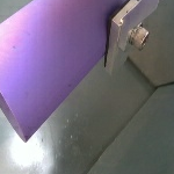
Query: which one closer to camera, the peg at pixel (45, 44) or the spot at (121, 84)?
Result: The peg at pixel (45, 44).
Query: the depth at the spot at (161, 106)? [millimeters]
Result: 239 millimeters.
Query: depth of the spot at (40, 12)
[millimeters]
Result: 102 millimeters.
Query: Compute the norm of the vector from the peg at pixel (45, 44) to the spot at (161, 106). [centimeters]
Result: 18.9 centimeters.
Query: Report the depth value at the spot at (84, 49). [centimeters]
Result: 11.0 centimeters.
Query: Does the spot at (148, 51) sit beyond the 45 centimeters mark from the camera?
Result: No.
